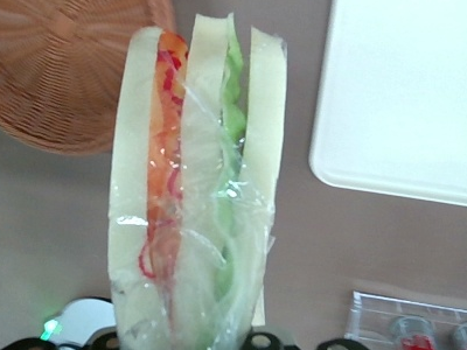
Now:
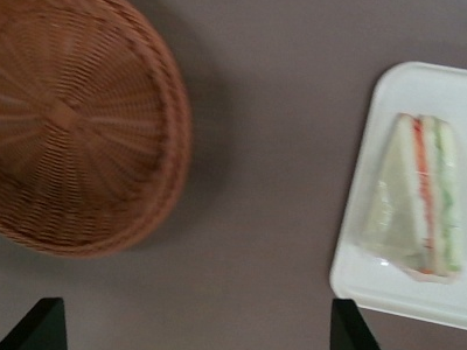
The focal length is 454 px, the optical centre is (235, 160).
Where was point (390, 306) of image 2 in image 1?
[365, 183]
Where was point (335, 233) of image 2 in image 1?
[312, 119]
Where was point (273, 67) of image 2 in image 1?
out of view
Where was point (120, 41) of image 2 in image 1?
out of view
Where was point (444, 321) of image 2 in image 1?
[415, 194]
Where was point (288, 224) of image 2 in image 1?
hidden
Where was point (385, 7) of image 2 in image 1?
out of view
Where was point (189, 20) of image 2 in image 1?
out of view
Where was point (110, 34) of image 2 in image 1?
out of view
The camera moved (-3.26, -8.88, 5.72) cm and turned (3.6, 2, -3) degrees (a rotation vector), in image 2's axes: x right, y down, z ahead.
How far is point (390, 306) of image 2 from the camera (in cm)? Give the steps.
Same point in image 1: (365, 183)
Lens distortion: small
Corrected for the turn = (365, 183) rotated by (-3.6, -2, 3) degrees = (347, 218)
Shift in y = 218 − 306 = -88 px
Pixels from centre = 218 − 160 = 58 px
Depth = (focal length × move down − pixels from centre × move ahead) ÷ shift = (454 × (-8.88) − 58 × 5.72) ÷ (-88) = (-4031.52 − 331.76) ÷ (-88) = -4363.28 ÷ (-88) = 49.6 cm
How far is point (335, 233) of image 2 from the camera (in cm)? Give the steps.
Same point in image 1: (312, 119)
Lens distortion: small
Corrected for the turn = (312, 119) rotated by (-3.6, -2, 3) degrees = (297, 151)
Shift in y = 151 − 233 = -82 px
Pixels from centre = 151 − 160 = -9 px
Depth = (focal length × move down − pixels from centre × move ahead) ÷ shift = (454 × (-8.88) − (-9) × 5.72) ÷ (-82) = (-4031.52 − (-51.48)) ÷ (-82) = -3980.04 ÷ (-82) = 48.5 cm
